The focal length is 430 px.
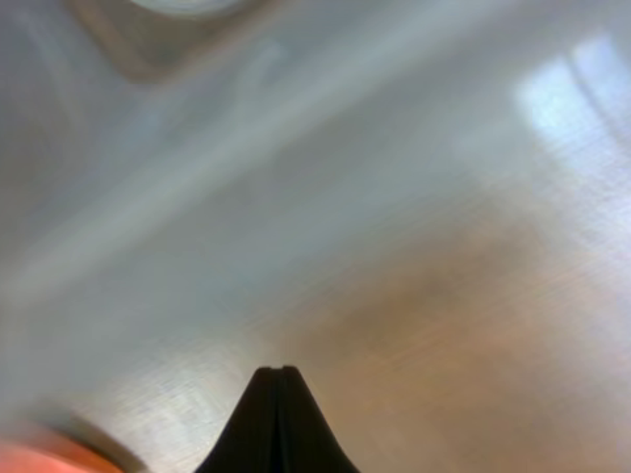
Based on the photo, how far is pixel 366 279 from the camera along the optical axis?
0.145 metres

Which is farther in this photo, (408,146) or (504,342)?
(504,342)

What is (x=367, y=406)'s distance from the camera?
17.3cm

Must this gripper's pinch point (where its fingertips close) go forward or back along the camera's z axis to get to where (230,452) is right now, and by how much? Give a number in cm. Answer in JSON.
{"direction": "back", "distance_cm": 3.7}

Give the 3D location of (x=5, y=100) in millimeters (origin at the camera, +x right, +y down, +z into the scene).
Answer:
(-83, -37, 108)

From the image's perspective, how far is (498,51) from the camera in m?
0.118

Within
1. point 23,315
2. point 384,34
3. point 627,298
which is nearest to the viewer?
point 384,34

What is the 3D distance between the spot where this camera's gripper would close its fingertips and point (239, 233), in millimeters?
54

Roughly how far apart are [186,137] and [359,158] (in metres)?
0.050

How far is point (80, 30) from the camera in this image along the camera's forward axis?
10.3 cm

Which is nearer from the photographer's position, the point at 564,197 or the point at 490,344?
the point at 564,197

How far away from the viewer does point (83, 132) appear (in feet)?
0.373

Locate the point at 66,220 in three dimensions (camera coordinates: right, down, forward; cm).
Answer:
(-7.6, -0.5, 12.4)

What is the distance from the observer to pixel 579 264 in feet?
0.498

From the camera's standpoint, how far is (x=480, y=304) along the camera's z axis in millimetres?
155

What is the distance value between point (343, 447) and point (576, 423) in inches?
3.93

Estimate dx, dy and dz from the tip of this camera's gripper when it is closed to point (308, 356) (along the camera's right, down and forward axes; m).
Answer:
(0.006, 0.011, 0.063)

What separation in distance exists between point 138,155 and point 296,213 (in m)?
0.049

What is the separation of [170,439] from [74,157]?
0.119 metres

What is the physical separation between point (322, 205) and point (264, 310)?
0.141ft

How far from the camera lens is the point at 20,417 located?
157 mm

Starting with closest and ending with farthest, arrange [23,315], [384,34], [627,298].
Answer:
1. [384,34]
2. [23,315]
3. [627,298]

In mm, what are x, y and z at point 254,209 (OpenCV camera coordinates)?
(-19, -8, 130)

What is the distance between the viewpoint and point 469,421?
0.598 ft

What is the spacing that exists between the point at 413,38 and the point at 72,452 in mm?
193

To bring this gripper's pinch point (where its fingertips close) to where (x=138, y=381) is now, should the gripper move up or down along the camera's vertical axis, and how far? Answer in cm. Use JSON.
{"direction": "down", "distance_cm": 2.1}

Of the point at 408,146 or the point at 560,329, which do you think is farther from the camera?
the point at 560,329
